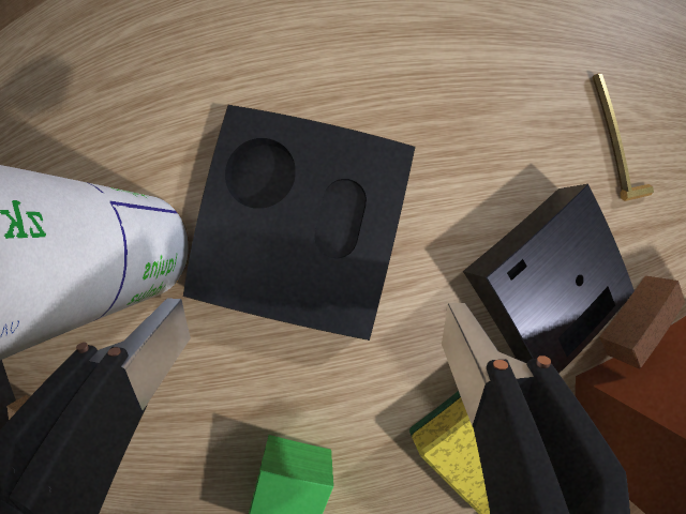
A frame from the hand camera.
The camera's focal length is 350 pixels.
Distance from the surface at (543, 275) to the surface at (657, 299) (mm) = 109
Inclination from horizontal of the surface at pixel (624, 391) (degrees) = 90
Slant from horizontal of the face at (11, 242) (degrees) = 90
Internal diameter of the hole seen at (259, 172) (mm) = 33
